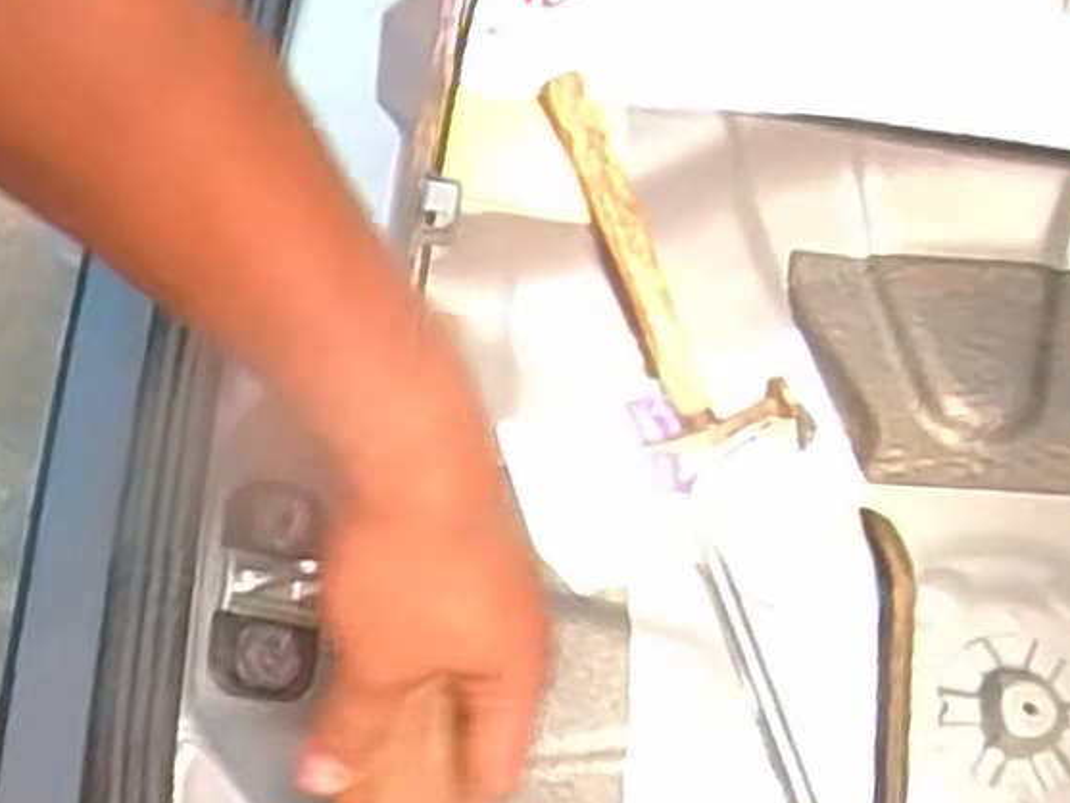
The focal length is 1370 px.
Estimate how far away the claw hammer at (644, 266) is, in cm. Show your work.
Edges: (551, 78), (802, 447)
Actual size parallel to the image plane ≈ 26.2 cm
Apparent size = √((802 - 551)² + (447 - 78)²) = 446 px
Distance = focal length × actual size / apparent size = 1370 × 26.2 / 446 = 80.5 cm
